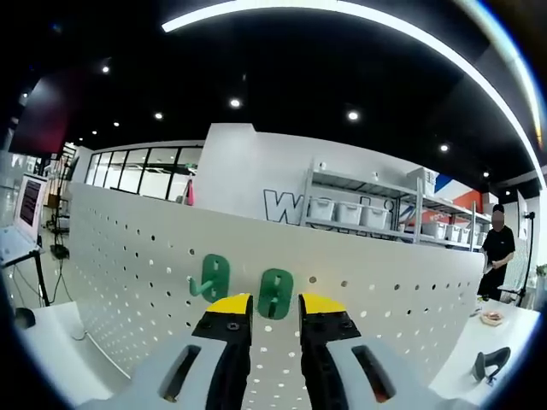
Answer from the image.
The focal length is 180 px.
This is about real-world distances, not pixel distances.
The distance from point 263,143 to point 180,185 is 1.88 m.
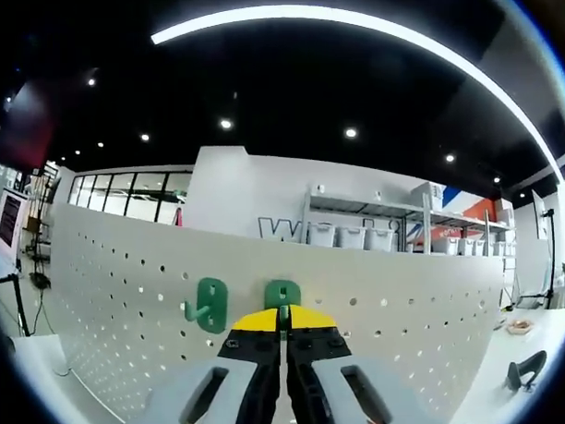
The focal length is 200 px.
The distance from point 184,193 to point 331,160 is 2.63 m.
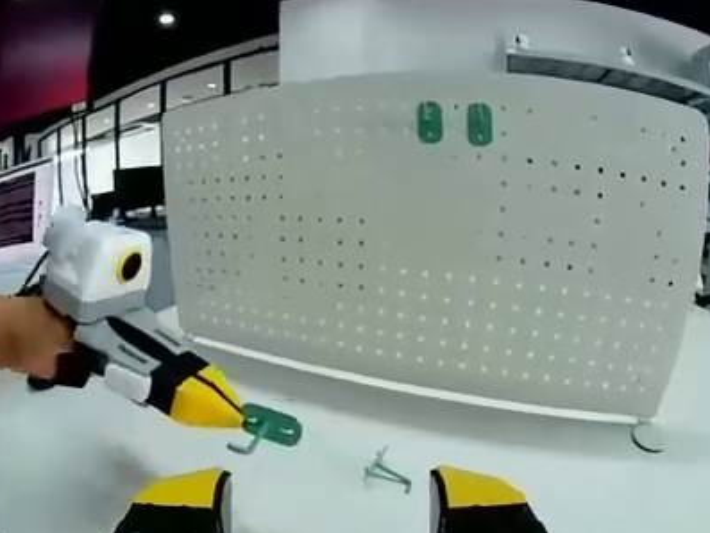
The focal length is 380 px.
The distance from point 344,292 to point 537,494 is 0.31 m.
